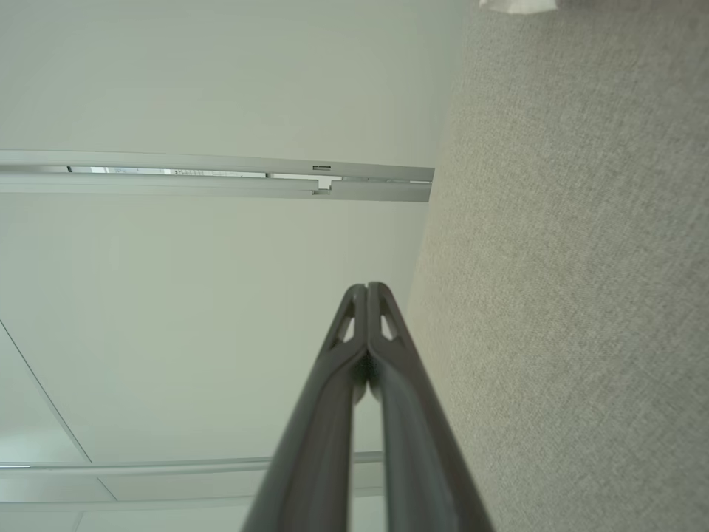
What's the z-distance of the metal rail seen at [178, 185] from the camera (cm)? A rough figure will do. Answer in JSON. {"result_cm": 66}
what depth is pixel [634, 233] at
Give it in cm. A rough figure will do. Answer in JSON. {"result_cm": 14}
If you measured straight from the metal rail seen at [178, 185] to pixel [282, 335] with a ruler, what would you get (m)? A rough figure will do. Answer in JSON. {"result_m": 0.42}
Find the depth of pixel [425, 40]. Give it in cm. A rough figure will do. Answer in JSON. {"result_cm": 58}
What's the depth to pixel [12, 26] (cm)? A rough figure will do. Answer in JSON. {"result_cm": 51}
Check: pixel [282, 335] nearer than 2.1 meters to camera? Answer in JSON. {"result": true}
